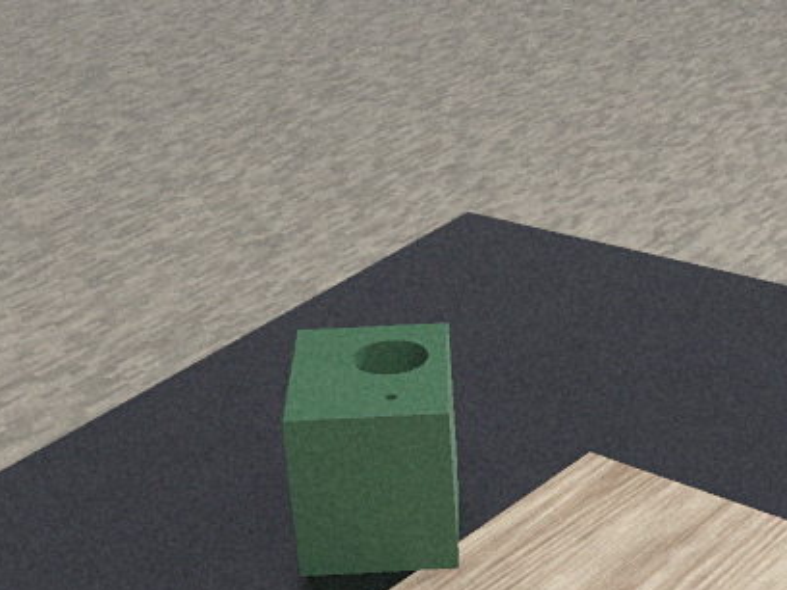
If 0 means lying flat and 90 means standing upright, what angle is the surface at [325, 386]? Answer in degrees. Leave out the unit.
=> 0
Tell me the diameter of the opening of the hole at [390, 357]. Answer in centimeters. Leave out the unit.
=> 3
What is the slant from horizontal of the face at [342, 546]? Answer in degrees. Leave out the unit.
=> 90
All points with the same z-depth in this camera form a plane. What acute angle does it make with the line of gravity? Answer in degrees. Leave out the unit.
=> 24
